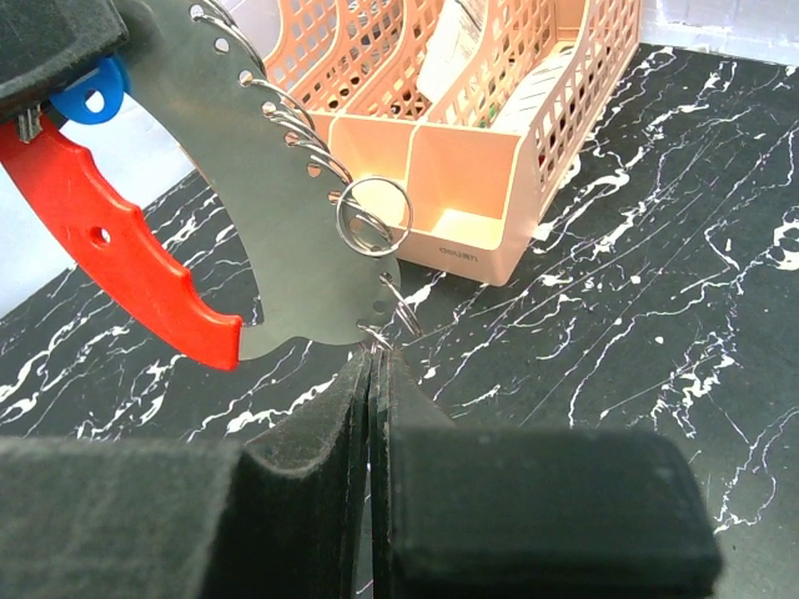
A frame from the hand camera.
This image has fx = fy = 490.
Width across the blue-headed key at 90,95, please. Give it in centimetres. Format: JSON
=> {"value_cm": 1.3}
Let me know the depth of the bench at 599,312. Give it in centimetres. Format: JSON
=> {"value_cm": 32.6}
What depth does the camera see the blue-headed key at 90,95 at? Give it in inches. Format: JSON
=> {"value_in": 5.4}
